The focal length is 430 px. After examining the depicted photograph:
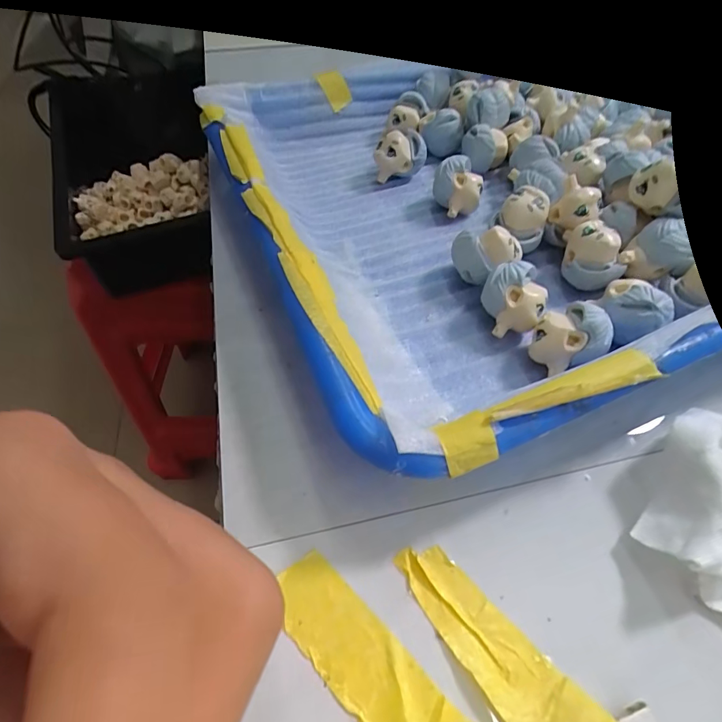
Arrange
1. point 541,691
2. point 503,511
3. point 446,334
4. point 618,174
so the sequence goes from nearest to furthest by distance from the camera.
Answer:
1. point 541,691
2. point 503,511
3. point 446,334
4. point 618,174

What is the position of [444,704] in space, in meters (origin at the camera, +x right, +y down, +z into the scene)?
(0.021, 0.085, 0.108)

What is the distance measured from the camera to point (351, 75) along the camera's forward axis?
0.268 meters

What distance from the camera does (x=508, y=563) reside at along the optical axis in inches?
5.06

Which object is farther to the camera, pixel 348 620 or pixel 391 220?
pixel 391 220

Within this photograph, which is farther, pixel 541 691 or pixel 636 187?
pixel 636 187

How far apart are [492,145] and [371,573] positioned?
21.2 centimetres

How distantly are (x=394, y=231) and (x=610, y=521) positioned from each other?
0.153 metres

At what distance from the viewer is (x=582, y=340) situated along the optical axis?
0.501 feet

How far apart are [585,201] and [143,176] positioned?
0.523 m

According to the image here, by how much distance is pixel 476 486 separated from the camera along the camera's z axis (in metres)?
0.140

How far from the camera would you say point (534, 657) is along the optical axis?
114 millimetres

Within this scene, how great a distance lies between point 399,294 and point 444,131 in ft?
0.385

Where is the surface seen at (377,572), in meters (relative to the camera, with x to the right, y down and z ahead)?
(0.005, 0.062, 0.126)

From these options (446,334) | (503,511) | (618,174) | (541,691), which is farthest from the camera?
(618,174)

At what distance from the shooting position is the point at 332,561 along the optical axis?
0.128 m

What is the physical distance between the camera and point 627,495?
0.140 metres

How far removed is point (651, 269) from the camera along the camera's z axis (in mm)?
179

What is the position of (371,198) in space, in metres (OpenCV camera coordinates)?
(0.005, -0.088, 0.234)

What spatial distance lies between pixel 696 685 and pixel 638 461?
0.061 metres

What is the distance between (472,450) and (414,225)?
0.449ft

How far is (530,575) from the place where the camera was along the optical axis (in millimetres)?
126

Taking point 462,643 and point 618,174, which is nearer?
point 462,643
